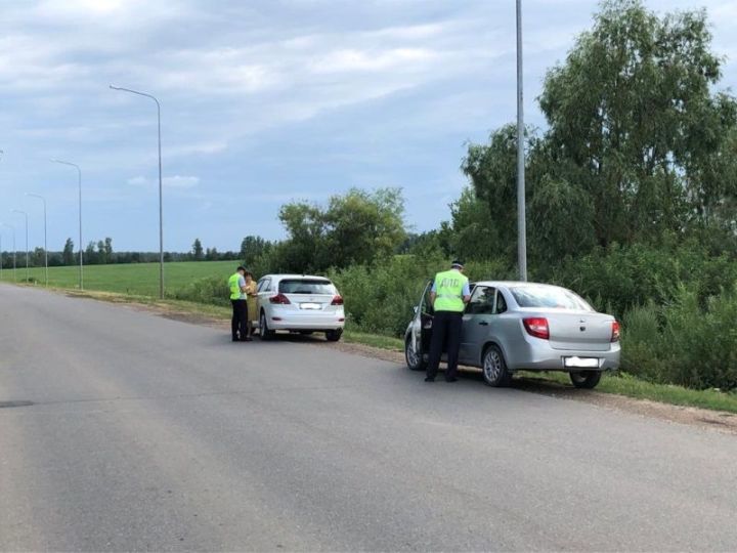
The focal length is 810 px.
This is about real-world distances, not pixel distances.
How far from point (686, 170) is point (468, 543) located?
27390 millimetres

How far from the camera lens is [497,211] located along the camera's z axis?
3109 centimetres

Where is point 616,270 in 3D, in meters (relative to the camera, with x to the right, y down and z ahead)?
(6.77, -0.15, 22.06)

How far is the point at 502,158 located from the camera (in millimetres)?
29891

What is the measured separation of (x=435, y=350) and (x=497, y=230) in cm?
2114

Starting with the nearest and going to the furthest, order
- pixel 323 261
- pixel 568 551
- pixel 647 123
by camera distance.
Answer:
pixel 568 551 < pixel 647 123 < pixel 323 261

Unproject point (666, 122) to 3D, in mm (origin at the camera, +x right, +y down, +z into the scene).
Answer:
(10365, -5351, 28109)

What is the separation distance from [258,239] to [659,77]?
46.7 meters

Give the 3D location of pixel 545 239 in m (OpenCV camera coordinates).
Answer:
(6.01, -1.27, 27.55)

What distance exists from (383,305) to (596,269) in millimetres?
8464

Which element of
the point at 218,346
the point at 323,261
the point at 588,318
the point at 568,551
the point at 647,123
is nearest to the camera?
the point at 568,551

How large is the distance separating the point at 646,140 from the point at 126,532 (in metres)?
27.0

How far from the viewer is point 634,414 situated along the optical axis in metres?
9.60

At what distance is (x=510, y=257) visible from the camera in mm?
31891

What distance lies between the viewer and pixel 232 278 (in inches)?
783

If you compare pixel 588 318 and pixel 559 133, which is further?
pixel 559 133

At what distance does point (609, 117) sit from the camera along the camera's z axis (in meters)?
28.8

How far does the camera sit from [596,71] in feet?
92.5

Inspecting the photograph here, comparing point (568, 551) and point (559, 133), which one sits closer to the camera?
point (568, 551)

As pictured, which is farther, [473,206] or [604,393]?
[473,206]

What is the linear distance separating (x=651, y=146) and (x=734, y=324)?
54.9ft

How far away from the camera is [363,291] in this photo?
3127 centimetres

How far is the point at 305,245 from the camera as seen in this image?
63500mm
